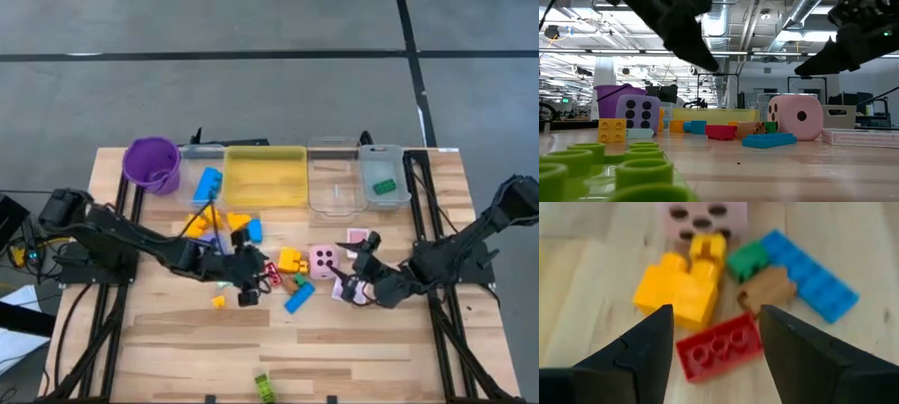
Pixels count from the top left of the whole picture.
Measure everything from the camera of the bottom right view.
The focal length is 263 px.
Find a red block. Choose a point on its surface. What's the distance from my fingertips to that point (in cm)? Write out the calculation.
Where the fingertips would meet: at (720, 317), depth: about 11.0 cm
Red block: at (718, 350), depth: about 20.0 cm
Ahead = object depth - fingertip depth = 20.0 - 11.0 = 9.0 cm
Right of the fingertips: about 0.7 cm
Down from the fingertips: about 4.1 cm
Straight-line distance = sqrt(ahead^2 + right^2 + down^2) = sqrt(9.0^2 + 0.7^2 + 4.1^2) = 9.9 cm
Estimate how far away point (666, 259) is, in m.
0.238
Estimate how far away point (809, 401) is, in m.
0.070
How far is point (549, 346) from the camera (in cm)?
24.7
